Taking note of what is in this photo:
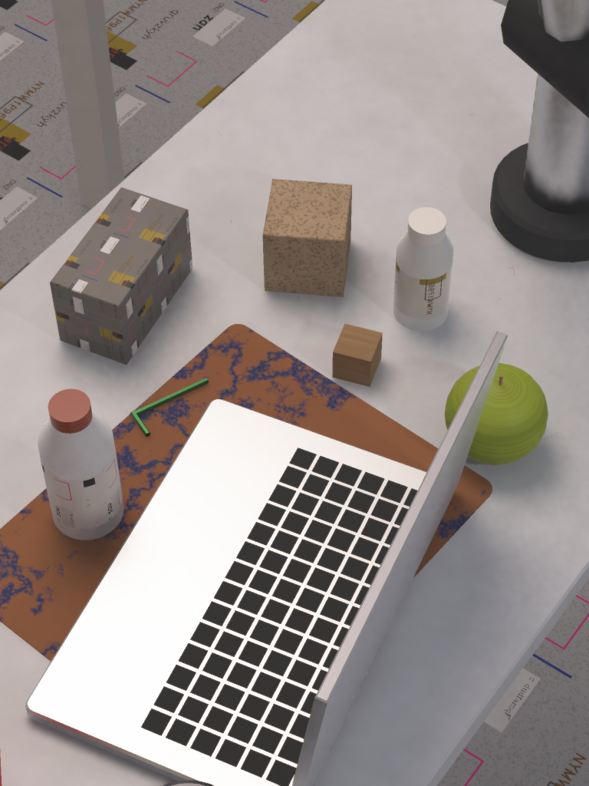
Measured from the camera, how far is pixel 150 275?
1.375 meters

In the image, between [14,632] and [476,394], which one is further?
[14,632]

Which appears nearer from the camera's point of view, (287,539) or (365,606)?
(365,606)

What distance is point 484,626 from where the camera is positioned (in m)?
1.235

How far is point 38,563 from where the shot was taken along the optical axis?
4.171 feet

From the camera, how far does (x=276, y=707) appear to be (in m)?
1.180

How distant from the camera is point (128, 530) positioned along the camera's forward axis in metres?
1.289

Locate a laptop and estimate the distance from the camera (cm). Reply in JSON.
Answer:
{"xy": [251, 598], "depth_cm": 123.6}

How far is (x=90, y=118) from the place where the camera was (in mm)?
2647

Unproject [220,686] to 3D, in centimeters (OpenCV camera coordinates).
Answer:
(-5.2, 20.6, 119.2)

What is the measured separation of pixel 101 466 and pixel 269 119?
479mm

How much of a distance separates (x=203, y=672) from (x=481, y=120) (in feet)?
2.064

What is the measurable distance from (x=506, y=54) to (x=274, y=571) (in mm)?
631

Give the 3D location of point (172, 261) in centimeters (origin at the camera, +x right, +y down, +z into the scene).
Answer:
(-10.1, -10.9, 140.9)

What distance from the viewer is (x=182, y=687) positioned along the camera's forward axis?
46.88 inches

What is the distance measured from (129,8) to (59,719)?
219.5cm

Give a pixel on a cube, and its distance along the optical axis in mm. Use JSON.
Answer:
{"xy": [357, 355], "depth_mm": 1355}

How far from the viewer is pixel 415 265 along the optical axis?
4.443 ft

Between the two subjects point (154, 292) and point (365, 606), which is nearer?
point (365, 606)
